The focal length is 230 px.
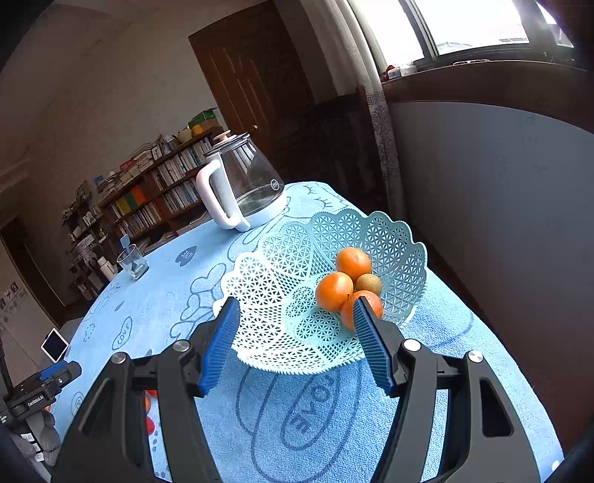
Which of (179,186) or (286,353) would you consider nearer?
(286,353)

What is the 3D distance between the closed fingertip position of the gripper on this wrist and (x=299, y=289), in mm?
149

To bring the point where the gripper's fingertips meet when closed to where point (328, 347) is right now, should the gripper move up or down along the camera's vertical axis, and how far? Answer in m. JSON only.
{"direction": "down", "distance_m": 0.063}

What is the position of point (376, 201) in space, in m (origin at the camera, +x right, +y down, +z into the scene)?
(0.473, -0.241, 1.240)

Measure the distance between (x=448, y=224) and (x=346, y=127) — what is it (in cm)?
73.2

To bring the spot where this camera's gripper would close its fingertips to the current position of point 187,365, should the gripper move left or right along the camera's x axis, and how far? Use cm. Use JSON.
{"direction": "left", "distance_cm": 4.0}

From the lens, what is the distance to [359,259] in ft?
0.77

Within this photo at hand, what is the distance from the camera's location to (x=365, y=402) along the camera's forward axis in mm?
138

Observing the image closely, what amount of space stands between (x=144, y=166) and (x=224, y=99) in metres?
0.94

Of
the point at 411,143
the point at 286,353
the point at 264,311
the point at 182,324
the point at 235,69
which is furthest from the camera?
the point at 235,69

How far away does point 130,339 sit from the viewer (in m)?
0.31

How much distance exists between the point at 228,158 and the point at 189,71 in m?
1.90

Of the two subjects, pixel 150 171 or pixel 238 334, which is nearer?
pixel 238 334

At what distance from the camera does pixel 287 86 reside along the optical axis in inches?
62.34

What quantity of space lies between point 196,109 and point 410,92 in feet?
5.68

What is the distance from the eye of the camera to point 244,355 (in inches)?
6.46

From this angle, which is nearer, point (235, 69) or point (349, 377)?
point (349, 377)

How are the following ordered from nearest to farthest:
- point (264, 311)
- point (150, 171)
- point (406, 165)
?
point (264, 311) → point (406, 165) → point (150, 171)

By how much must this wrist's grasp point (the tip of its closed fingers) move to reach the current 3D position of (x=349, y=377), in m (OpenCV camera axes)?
(0.045, 0.076, 0.035)

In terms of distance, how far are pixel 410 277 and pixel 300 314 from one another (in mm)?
123

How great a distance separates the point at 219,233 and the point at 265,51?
5.974ft

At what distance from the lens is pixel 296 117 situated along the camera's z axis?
173.8cm

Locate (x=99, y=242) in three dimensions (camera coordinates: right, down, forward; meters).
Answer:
(-2.065, -0.010, 1.767)

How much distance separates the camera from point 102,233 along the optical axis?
214.7 centimetres

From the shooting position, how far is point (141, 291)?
1.413 feet

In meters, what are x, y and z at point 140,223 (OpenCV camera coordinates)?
(-1.650, -0.213, 2.037)

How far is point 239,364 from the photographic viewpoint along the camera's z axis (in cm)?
21.4
